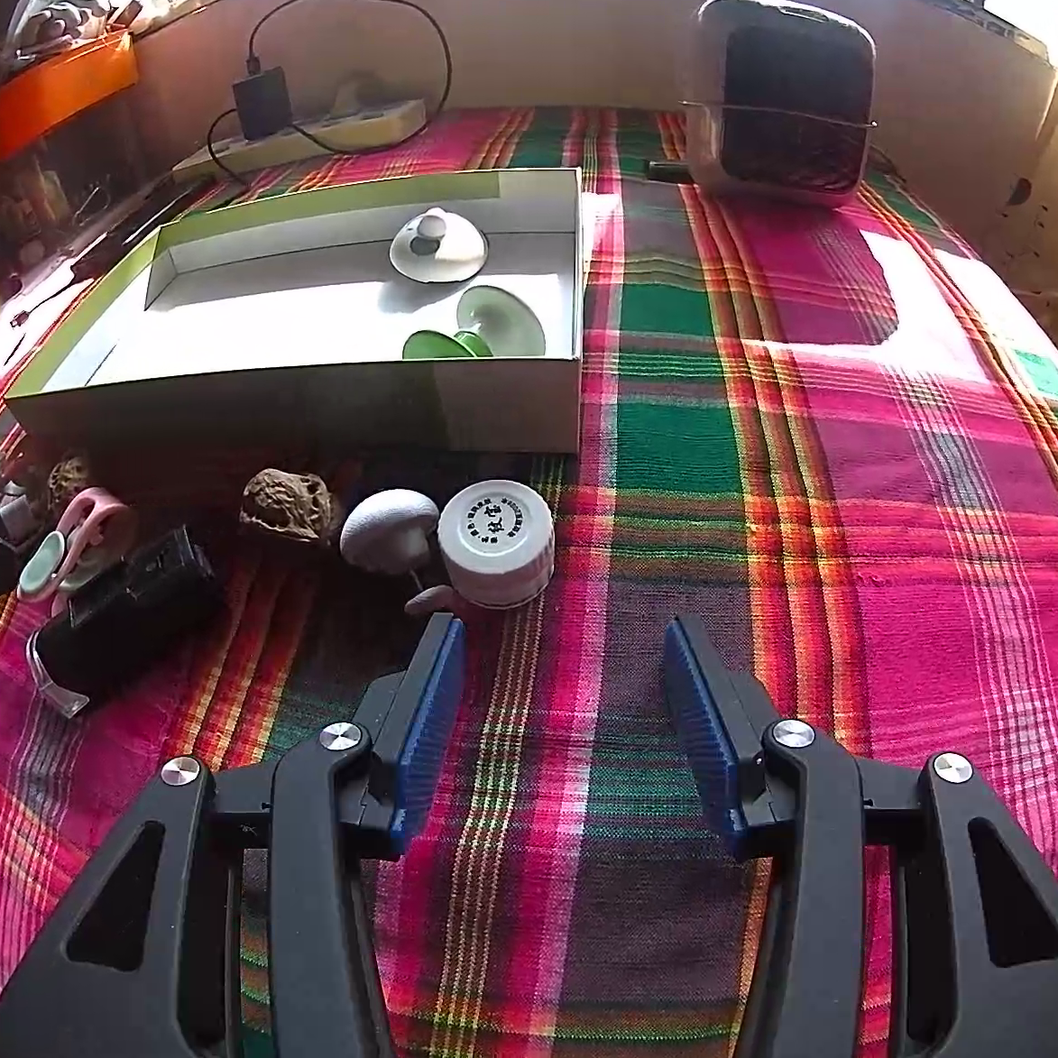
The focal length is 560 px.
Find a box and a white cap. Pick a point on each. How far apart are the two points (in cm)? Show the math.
Box: pixel (250, 323), depth ~ 21.3 cm
White cap: pixel (496, 530), depth ~ 12.6 cm
Offset across the image ~ 15.0 cm
Depth offset = 21.3 - 12.6 = 8.7 cm
Distance = sqrt(offset across the image**2 + depth offset**2) = sqrt(15.0**2 + 8.7**2) = 17.3 cm
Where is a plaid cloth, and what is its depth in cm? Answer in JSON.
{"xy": [841, 453], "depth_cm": 16.3}
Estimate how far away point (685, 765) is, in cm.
10.8
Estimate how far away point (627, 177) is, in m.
0.314
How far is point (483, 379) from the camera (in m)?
0.142
